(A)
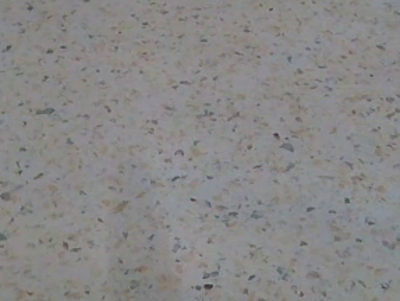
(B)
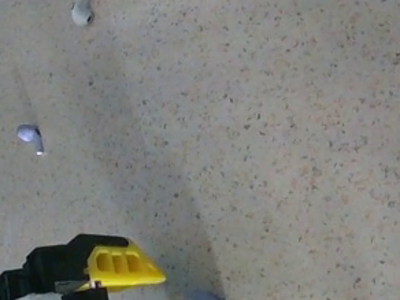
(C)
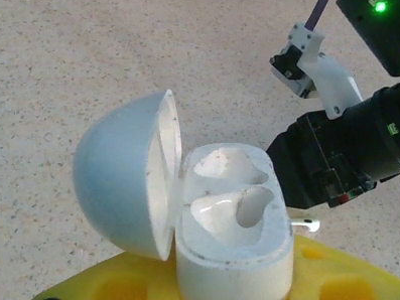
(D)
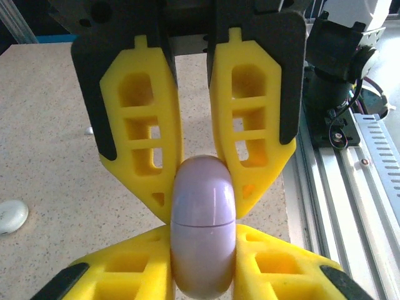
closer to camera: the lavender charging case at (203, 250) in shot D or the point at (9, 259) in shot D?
the lavender charging case at (203, 250) in shot D
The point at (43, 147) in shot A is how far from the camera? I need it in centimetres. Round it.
22 centimeters
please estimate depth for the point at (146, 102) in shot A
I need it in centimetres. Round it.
23 centimeters
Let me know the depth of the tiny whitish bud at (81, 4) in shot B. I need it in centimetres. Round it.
43 centimeters
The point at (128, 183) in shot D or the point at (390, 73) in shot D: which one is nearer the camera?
the point at (128, 183) in shot D
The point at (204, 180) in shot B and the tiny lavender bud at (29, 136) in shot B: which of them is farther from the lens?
the tiny lavender bud at (29, 136) in shot B
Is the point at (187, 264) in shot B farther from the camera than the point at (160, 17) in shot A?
yes
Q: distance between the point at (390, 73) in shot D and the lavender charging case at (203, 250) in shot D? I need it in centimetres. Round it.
58 centimeters
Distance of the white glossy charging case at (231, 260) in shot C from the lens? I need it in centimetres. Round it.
6 centimeters
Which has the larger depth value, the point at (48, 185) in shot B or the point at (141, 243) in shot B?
the point at (48, 185) in shot B
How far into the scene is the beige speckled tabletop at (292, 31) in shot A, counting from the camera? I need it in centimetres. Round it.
27 centimeters
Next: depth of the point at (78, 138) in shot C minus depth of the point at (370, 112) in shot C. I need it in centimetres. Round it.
11 centimeters
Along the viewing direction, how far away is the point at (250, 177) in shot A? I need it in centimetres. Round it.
21 centimeters
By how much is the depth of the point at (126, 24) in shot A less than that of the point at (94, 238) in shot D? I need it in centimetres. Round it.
5 centimeters
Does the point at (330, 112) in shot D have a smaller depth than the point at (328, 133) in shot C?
no
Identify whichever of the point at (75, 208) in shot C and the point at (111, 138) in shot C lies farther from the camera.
the point at (75, 208) in shot C
